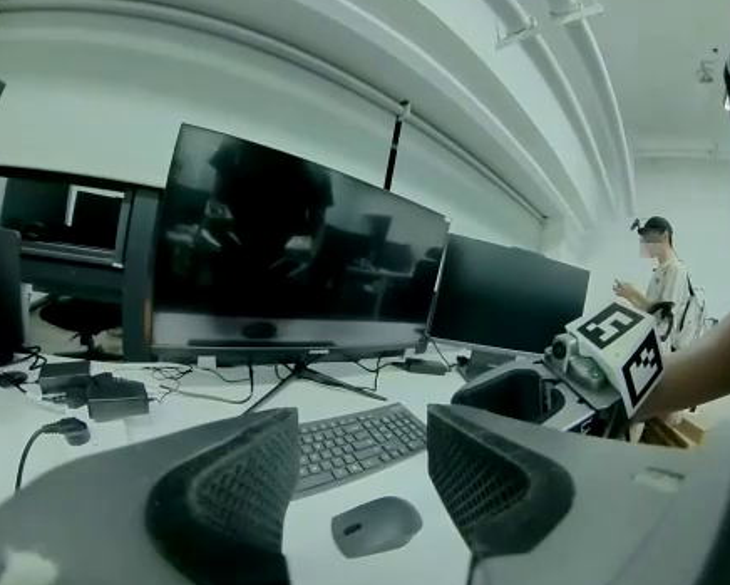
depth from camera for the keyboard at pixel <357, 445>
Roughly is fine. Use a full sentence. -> The distance between the camera and the keyboard at pixel <357, 445> comes out to 15 inches.
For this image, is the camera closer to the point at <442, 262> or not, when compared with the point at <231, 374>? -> no
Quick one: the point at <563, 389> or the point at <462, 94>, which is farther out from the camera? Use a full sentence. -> Between the point at <462, 94> and the point at <563, 389>, the greater distance from the camera belongs to the point at <462, 94>.
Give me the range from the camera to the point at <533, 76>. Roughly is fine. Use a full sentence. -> The range from the camera to the point at <533, 76> is 38 inches.
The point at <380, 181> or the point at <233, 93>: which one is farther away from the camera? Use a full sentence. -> Of the point at <380, 181> and the point at <233, 93>, the one with the larger depth is the point at <380, 181>.
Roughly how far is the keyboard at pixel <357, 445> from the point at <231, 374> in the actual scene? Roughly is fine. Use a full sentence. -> The 3D distance between the keyboard at pixel <357, 445> and the point at <231, 374> comes to 13 inches.
